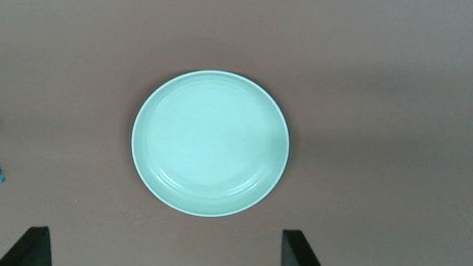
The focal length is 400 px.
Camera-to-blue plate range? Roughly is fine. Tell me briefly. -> 517 mm.
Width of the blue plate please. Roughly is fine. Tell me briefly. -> About 197 mm, judging by the image.
